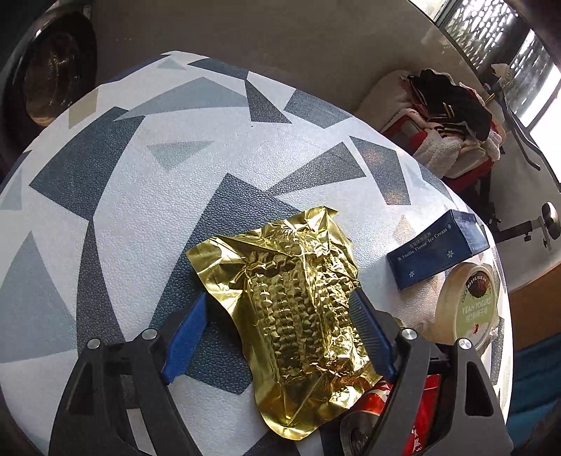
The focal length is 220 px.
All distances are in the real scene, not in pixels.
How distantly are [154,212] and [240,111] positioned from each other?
0.535ft

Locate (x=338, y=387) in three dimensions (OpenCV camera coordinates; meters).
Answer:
(0.033, 0.086, 0.094)

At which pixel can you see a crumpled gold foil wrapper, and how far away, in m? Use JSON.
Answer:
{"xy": [298, 308], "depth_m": 0.109}

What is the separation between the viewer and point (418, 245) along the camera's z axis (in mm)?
152

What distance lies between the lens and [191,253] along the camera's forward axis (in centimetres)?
11.9

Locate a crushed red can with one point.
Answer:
(426,411)

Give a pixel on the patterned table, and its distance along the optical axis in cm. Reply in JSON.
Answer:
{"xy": [105, 246], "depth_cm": 10.9}

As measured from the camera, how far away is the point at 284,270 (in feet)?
0.389

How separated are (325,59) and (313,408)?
42.35 inches

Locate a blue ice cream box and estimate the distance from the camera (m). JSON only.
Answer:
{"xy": [438, 249], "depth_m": 0.133}

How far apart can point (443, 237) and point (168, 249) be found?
19.4 centimetres

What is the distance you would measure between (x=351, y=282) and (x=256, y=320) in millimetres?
65

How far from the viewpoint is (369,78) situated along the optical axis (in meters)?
0.788

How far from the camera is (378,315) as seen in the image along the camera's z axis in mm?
88

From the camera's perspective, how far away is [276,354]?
0.332ft

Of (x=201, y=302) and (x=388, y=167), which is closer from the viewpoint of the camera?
(x=201, y=302)

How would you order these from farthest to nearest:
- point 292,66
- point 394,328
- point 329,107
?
1. point 292,66
2. point 329,107
3. point 394,328

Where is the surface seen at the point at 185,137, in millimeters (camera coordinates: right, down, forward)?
(-88, -89, 175)

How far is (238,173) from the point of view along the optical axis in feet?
0.572

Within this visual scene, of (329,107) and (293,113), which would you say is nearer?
(293,113)

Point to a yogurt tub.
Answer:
[470, 304]

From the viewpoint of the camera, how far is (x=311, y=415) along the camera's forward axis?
3.43 inches
